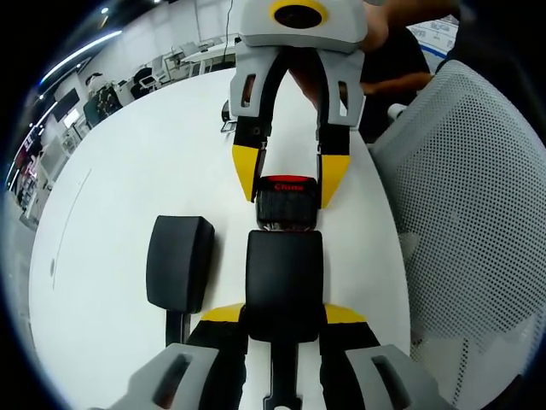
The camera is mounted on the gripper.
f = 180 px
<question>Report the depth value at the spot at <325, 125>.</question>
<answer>roughly 0.11 m</answer>
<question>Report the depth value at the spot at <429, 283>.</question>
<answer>roughly 0.12 m</answer>
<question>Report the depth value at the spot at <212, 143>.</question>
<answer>roughly 0.22 m</answer>
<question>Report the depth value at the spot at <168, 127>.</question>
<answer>roughly 0.26 m</answer>
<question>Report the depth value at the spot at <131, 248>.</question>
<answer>roughly 0.15 m</answer>
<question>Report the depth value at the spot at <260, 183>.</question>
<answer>roughly 0.14 m</answer>
